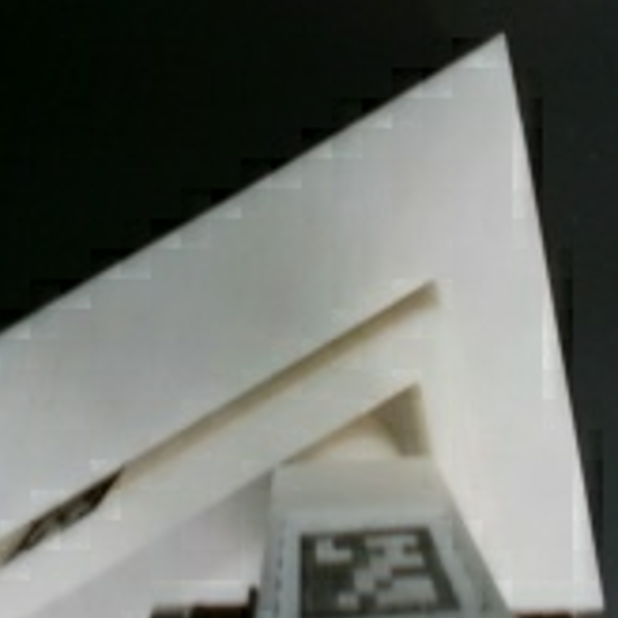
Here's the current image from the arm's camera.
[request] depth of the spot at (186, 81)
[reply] 13.7 centimetres
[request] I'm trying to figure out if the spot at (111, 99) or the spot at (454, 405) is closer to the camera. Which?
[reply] the spot at (454, 405)
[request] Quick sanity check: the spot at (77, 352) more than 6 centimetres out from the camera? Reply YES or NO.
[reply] YES
